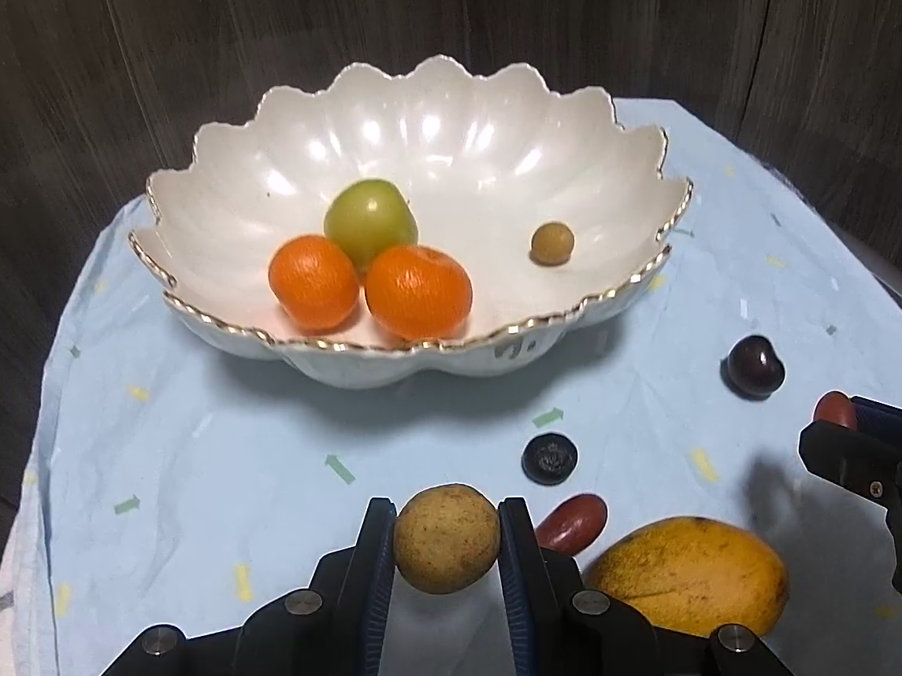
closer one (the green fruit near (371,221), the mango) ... the mango
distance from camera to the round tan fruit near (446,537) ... 4.1 inches
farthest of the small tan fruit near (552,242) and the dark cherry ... the small tan fruit
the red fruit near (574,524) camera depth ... 6.3 inches
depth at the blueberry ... 7.1 inches
